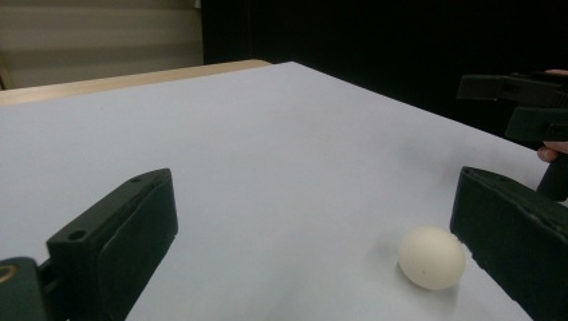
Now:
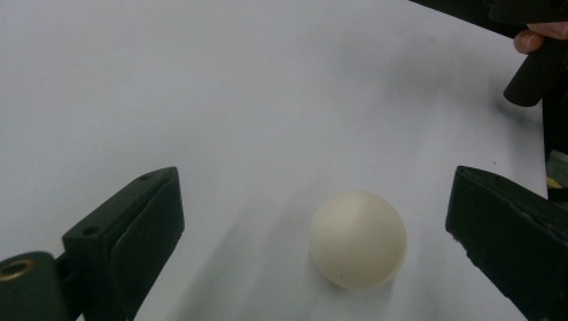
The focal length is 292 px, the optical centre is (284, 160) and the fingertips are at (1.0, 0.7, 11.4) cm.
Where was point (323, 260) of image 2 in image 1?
[409, 260]
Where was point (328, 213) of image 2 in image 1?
[413, 237]
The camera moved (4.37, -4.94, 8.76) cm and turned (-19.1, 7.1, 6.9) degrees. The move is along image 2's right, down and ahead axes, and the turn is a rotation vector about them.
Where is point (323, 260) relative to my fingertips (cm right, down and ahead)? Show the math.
Match in image 1: (409, 260)
Lens distortion: small
With the camera's turn undone = (409, 260) rotated by (19.1, -7.1, -6.9) degrees = (368, 145)
Parallax in y = 145 - 260 = -115 px
Pixels from centre = 145 - 160 = -15 px
Depth = (focal length * move down - pixels from centre * move ahead) / parallax = (292 * (-4.94) - (-15) * 8.76) / (-115) = (-1442.48 - (-131.4)) / (-115) = -1311.08 / (-115) = 11.4 cm
Right of the camera = (x - centre x) * depth / focal length = (323 - 284) * 11.4 / 292 = 1.5 cm
Down from the camera = (y - centre y) * depth / focal length = (260 - 160) * 11.4 / 292 = 3.9 cm
Offset = (right, down, depth) - fingertips = (1.5, 3.9, 11.4) - (1.0, 0.7, 11.4) = (0.5, 3.2, 0.0) cm
Would closing now pinch that exact spot? no
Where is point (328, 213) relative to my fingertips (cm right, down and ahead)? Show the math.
Match in image 1: (413, 237)
Lens distortion: small
With the camera's turn undone = (413, 237) rotated by (19.1, -7.1, -6.9) degrees = (371, 124)
Parallax in y = 124 - 213 = -89 px
Pixels from centre = 124 - 160 = -36 px
Depth = (focal length * move down - pixels from centre * move ahead) / parallax = (292 * (-4.94) - (-36) * 8.76) / (-89) = (-1442.48 - (-315.36)) / (-89) = -1127.12 / (-89) = 12.7 cm
Right of the camera = (x - centre x) * depth / focal length = (328 - 284) * 12.7 / 292 = 1.9 cm
Down from the camera = (y - centre y) * depth / focal length = (213 - 160) * 12.7 / 292 = 2.3 cm
Offset = (right, down, depth) - fingertips = (1.9, 2.3, 12.7) - (1.0, 0.7, 11.4) = (0.9, 1.6, 1.3) cm
Would closing now pinch that exact spot? no
